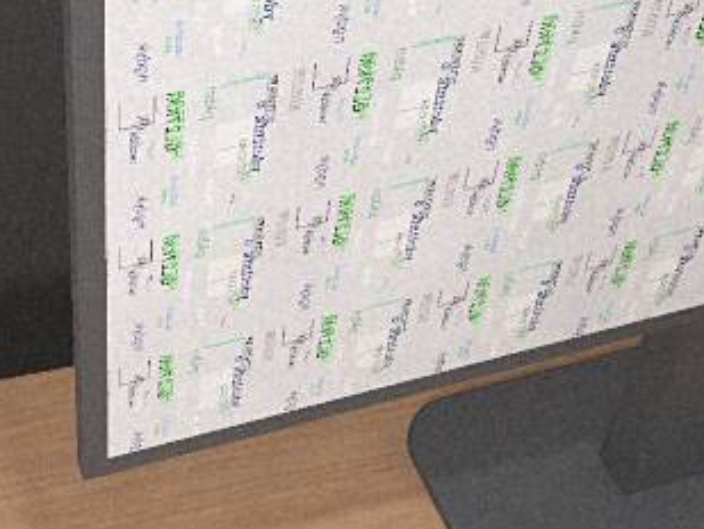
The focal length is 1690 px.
### please estimate depth for pixel (675, 306)
A: 119.0 cm
B: 20.2 cm
C: 36.4 cm
D: 65.9 cm
D

### How far is the monitor seen at (618, 128) from me, looking through this camera?
A: 30.5 cm
B: 16.6 cm
C: 103.3 cm
D: 56.2 cm
D

### Checking: how far is pixel (92, 418) from my camera right now?
A: 29.5 cm
B: 56.6 cm
B

### What's the distance to pixel (618, 176) from the camera position?
A: 58.1 cm
B: 100.9 cm
A

### How far off is pixel (183, 279) from whoever took this picture?
A: 80.0 cm
B: 53.1 cm
B

### For the log: distance between the monitor seen at (618, 128) and pixel (92, 418)?
A: 3.3 cm
B: 20.0 cm
C: 10.9 cm
D: 6.0 cm
B

### Taking pixel (620, 199) as the closer one, how much farther is pixel (588, 379)?
A: 54.2 cm
B: 23.9 cm
C: 36.0 cm
B

### From this vantage point, how far off is pixel (231, 397)?
A: 121.3 cm
B: 250.2 cm
C: 28.5 cm
D: 58.8 cm
D

